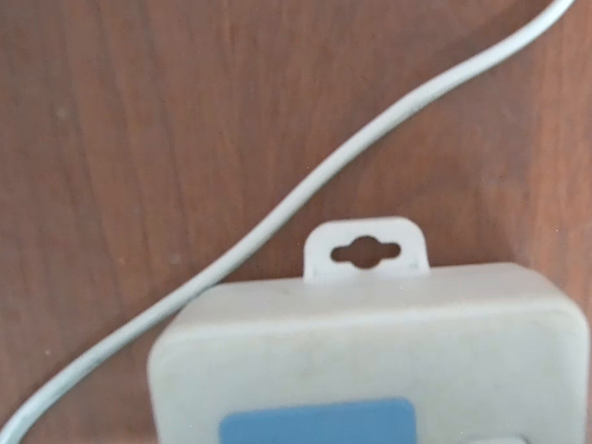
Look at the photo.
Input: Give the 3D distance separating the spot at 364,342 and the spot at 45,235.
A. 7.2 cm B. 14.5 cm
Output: A. 7.2 cm
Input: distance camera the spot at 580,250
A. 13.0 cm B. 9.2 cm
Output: B. 9.2 cm
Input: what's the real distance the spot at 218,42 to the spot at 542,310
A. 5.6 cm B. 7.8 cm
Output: B. 7.8 cm
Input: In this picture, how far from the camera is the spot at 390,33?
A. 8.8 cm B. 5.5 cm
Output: A. 8.8 cm
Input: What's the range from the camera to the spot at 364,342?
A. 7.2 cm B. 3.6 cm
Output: A. 7.2 cm
